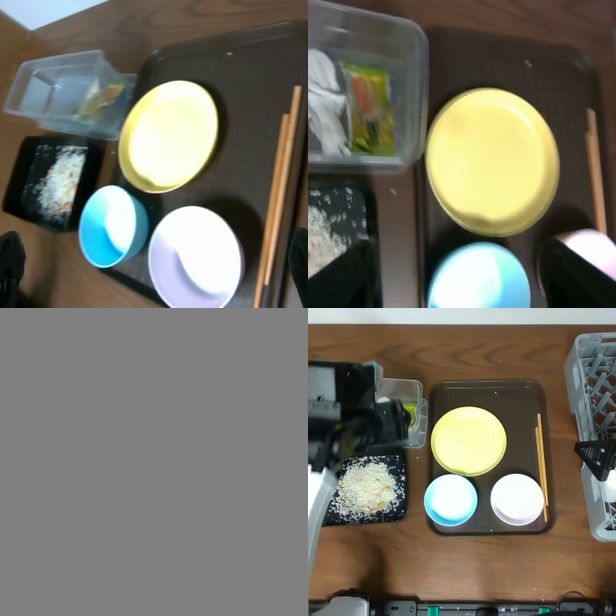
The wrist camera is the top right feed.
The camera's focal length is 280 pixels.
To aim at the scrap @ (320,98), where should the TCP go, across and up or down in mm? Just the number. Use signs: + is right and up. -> [-136, 0]
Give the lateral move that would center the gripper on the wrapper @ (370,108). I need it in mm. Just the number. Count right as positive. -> -91
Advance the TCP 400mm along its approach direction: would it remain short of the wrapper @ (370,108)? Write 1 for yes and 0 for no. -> 0
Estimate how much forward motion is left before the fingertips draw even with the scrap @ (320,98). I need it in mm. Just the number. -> 205
